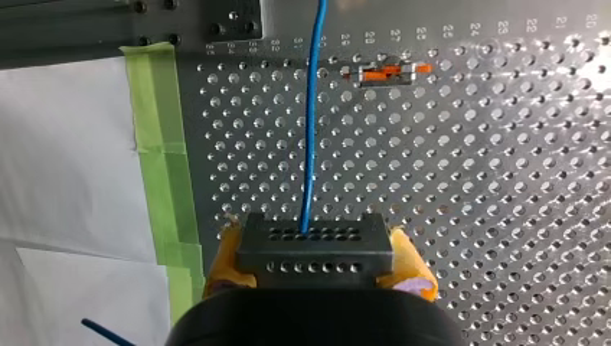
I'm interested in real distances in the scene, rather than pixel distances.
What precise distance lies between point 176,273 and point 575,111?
0.39m

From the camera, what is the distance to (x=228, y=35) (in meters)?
0.37

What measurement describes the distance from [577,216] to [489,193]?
70mm

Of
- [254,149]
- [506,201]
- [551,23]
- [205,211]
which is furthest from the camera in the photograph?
[205,211]

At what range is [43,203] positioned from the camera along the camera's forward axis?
1.554 ft

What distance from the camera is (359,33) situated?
35.2cm

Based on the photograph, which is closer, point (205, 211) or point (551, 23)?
point (551, 23)

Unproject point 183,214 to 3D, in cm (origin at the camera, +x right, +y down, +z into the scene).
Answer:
(-12.3, 2.9, 43.2)

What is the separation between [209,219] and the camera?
1.400 ft

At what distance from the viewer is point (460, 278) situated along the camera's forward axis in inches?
15.29

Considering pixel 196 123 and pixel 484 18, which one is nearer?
pixel 484 18

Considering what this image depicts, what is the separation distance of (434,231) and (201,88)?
0.802 feet

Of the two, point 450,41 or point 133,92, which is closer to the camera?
point 450,41

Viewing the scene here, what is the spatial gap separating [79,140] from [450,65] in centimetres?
35.7

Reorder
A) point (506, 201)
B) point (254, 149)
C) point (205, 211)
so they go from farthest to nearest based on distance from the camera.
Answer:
1. point (205, 211)
2. point (254, 149)
3. point (506, 201)

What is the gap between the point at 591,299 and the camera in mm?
370

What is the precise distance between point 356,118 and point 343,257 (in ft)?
0.86

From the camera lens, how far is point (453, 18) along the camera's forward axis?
335mm

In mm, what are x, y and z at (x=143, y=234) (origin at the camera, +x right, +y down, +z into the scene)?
(-169, 51, 449)

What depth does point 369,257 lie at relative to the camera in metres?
0.12

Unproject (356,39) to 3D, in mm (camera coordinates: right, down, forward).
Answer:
(40, -119, 354)

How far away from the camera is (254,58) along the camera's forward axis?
0.38 metres

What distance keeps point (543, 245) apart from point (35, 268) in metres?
0.53
